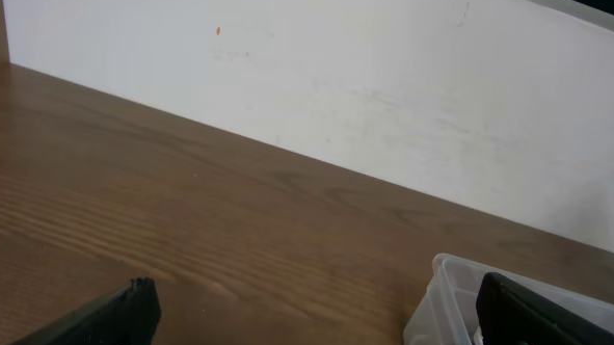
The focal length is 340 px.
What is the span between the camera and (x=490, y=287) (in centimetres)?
8.9

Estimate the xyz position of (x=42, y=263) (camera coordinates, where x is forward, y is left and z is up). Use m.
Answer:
(0.297, 0.234, -0.080)

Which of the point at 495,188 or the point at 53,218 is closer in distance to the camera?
the point at 53,218

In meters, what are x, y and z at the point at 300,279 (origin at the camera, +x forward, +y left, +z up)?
(0.372, 0.007, -0.117)

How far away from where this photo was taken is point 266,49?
55.5 centimetres

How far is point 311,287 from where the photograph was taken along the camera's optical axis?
36.6 cm

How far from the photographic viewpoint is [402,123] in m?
0.59

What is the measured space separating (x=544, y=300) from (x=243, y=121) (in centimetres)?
58.2

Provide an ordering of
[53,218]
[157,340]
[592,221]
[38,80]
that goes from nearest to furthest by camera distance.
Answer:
[157,340] < [53,218] < [38,80] < [592,221]

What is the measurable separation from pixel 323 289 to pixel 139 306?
0.998 feet

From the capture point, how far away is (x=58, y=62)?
0.60 meters

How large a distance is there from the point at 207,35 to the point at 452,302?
51.7 centimetres

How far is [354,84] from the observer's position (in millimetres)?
568

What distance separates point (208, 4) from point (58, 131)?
0.29m

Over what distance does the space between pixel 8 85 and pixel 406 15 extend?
637 millimetres

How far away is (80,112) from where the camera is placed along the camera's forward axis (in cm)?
53.2

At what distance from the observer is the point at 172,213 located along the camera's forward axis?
15.83 inches

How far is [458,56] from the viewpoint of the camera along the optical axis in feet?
1.75

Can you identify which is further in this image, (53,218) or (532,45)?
(532,45)

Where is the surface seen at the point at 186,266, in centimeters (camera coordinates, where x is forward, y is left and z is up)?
(34.1, 12.2, -9.5)

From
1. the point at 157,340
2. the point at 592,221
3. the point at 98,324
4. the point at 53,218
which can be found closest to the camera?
the point at 98,324

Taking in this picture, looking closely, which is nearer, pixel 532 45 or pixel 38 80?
pixel 532 45

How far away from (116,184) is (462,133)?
1.788 feet
